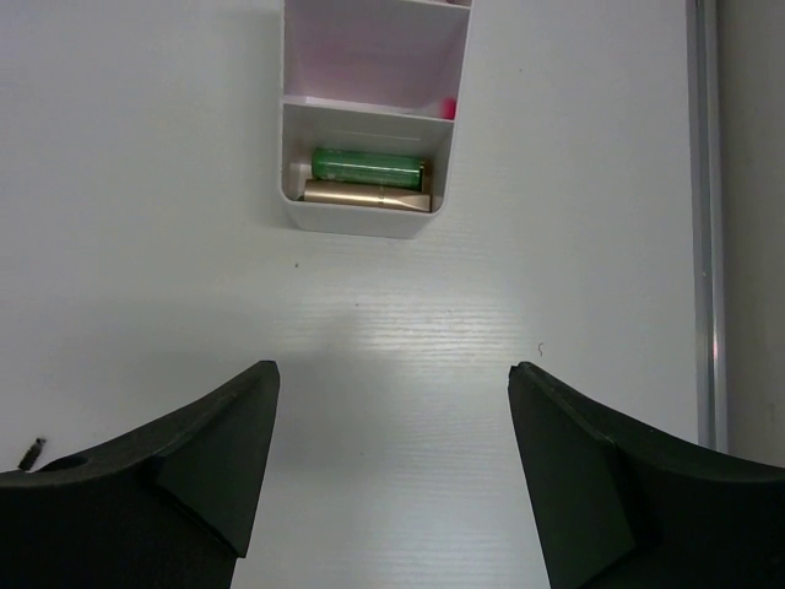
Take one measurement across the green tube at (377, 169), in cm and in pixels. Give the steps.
Real span: about 6.9 cm
Edge pixels: (312, 162), (422, 174)
Apparent span = sqrt((422 - 312)^2 + (174 - 162)^2) = 111 px
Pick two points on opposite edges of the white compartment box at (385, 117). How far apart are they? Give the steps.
Real span: about 9.6 cm
Edge pixels: (280, 115), (459, 119)
Apparent span = sqrt((459 - 280)^2 + (119 - 115)^2) = 179 px
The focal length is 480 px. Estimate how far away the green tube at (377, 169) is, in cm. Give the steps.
Distance from the camera = focal length * real span / apparent span = 480 * 6.9 / 111 = 29.8 cm
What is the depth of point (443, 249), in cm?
34.7
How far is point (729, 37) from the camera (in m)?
0.410
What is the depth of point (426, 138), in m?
0.279
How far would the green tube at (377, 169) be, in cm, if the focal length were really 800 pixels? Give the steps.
Distance from the camera = focal length * real span / apparent span = 800 * 6.9 / 111 = 49.7 cm
